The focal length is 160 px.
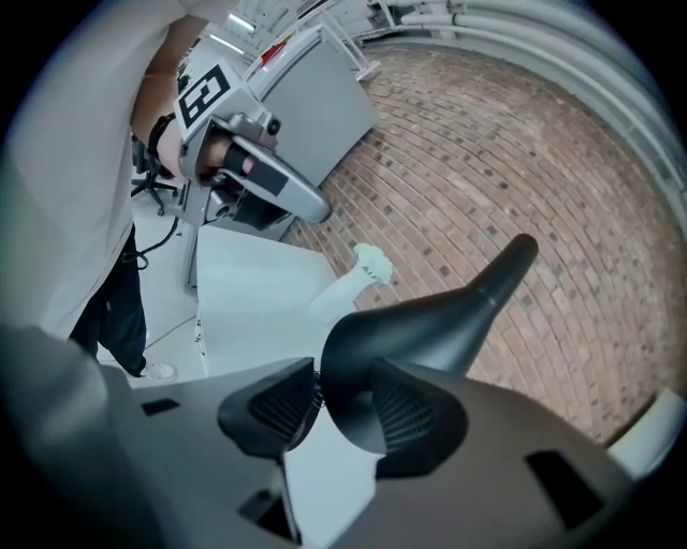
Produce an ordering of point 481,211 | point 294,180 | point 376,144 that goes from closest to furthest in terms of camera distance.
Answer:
1. point 294,180
2. point 481,211
3. point 376,144

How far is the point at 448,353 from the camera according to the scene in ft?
0.34

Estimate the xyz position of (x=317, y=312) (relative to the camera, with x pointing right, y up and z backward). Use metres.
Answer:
(-0.091, -0.123, -0.530)

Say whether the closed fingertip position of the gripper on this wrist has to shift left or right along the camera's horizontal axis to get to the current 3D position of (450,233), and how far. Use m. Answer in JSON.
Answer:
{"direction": "right", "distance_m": 0.408}

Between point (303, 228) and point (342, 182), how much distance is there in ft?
1.23

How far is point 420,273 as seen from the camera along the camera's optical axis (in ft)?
1.98

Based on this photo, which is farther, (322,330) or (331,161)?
(331,161)

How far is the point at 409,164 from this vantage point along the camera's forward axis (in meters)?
0.63

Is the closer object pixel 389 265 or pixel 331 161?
pixel 389 265

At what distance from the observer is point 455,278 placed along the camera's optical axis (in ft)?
1.74

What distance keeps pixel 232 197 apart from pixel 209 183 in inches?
1.17

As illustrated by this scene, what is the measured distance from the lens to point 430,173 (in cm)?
57.5

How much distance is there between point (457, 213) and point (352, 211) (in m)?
0.48

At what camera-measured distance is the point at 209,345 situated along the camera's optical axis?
0.949ft

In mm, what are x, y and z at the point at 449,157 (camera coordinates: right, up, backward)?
(445, 507, -525)

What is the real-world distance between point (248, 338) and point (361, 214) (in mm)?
691

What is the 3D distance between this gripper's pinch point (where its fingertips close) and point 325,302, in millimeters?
412

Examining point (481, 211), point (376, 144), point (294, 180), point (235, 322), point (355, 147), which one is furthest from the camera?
point (355, 147)

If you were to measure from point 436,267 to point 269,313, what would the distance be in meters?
0.60

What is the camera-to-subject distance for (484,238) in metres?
0.47

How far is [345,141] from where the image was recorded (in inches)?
27.00

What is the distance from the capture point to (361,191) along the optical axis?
76.7 cm

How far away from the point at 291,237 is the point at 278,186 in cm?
101.8

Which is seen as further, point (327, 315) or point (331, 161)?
point (331, 161)

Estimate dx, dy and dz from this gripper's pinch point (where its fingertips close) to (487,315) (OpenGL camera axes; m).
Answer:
(0.132, 0.018, -0.005)

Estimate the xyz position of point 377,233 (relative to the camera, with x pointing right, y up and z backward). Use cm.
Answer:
(14.9, 19.5, -71.3)

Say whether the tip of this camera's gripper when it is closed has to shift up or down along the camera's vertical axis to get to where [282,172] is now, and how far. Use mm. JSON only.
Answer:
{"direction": "up", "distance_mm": 134}
